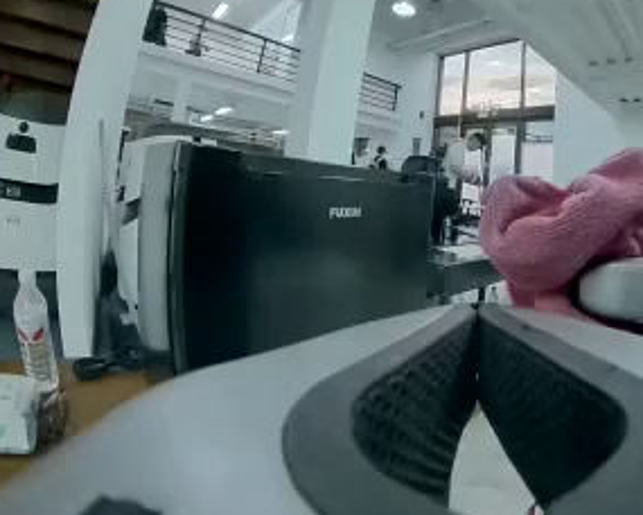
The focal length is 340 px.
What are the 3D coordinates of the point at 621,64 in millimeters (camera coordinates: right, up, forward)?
(3378, 2101, 2455)

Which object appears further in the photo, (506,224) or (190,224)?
(190,224)

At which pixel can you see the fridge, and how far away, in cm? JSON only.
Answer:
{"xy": [271, 245], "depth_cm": 46.1}

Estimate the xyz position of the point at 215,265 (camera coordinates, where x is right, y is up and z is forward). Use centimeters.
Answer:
(-12.3, -1.2, 43.4)

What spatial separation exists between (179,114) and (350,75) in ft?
19.844

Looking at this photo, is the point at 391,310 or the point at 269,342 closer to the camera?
the point at 269,342

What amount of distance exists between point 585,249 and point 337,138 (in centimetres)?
142.6

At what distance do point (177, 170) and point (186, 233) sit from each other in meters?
0.070

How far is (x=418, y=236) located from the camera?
0.607 metres

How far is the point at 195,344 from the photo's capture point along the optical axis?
1.475 ft

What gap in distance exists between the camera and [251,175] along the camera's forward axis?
0.423 m

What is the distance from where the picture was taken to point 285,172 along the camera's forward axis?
0.445m

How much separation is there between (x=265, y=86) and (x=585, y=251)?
24.487 ft

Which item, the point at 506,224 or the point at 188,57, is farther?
the point at 188,57

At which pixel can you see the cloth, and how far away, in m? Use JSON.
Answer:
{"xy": [565, 227], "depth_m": 0.113}

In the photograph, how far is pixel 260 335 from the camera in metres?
0.489

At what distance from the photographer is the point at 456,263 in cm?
154.9

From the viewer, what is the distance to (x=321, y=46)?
132.4cm

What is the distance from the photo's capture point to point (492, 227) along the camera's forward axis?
0.472 ft
